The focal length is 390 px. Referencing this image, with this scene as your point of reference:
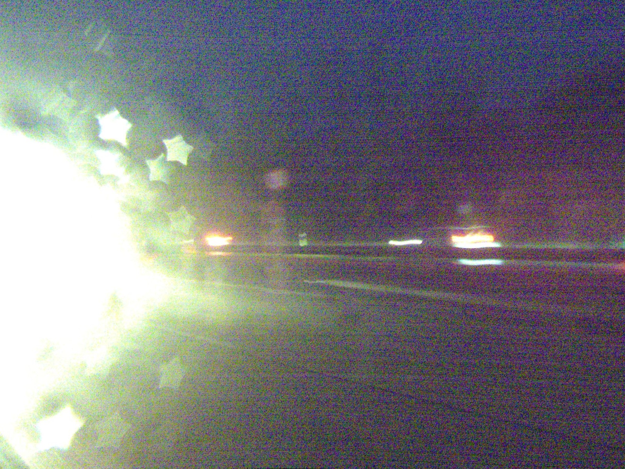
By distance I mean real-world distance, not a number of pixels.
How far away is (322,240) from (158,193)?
102ft

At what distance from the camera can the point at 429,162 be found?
27135mm

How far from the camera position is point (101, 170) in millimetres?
55517

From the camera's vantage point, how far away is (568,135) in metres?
27.4

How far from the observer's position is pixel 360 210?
33653mm

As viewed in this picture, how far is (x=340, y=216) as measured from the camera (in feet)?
113

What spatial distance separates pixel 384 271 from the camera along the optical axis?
31.0 ft

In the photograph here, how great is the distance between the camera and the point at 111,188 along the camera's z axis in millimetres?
64684

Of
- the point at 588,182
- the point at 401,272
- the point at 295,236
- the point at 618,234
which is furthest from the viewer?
the point at 295,236

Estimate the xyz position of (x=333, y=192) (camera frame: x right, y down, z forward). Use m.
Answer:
(1.74, -3.40, 32.74)

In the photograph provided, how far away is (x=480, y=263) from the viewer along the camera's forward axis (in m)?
8.29

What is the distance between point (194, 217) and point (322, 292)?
3964 cm

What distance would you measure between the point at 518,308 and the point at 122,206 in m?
64.0

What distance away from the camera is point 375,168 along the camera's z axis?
3408 cm

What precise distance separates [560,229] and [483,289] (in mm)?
19539

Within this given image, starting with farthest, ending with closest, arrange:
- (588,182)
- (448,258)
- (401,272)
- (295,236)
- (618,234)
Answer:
(295,236), (588,182), (618,234), (448,258), (401,272)

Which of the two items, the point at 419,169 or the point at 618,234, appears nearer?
the point at 618,234

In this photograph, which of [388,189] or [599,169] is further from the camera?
[388,189]

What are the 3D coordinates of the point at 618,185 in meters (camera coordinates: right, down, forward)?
(17.53, -2.73, 23.34)

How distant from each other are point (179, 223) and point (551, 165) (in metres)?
39.3

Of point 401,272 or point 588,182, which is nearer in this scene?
point 401,272

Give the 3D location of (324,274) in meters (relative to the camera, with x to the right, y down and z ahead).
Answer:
(0.34, 1.15, 11.40)

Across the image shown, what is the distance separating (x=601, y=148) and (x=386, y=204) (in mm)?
16967
